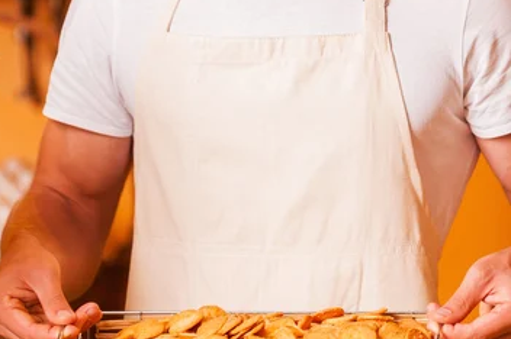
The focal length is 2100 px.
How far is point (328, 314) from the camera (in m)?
1.829
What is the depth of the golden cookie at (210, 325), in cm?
179.0
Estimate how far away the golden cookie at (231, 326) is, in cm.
178.8
